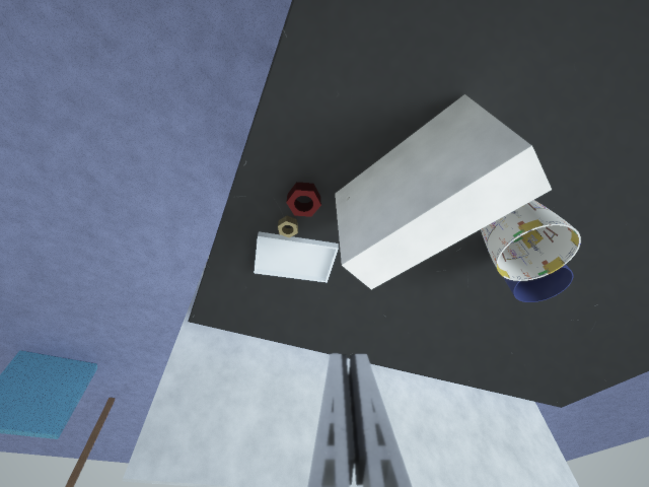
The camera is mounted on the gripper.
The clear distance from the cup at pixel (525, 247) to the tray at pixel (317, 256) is 0.192 m.
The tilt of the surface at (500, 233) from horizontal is 84 degrees.
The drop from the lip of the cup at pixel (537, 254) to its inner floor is 0.100 m.
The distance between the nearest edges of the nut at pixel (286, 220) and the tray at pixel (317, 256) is 0.008 m.
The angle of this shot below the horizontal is 49 degrees.
